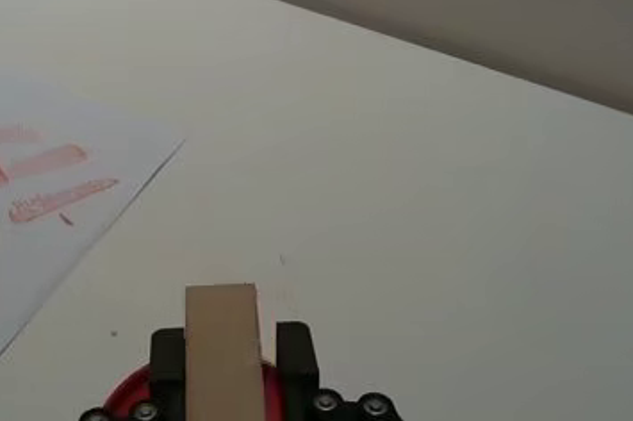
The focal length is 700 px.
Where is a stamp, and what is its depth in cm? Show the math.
Location: (227, 389)
Edge pixels: (186, 391), (263, 385)
Span in the image = √((263 - 186)² + (391 - 385)²) = 77 px
Actual span ≈ 1.6 cm
Depth = focal length × actual span / span in the image = 700 × 1.6 / 77 = 14.5 cm
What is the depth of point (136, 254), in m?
0.242
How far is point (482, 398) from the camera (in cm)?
21.1
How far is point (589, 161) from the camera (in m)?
0.294
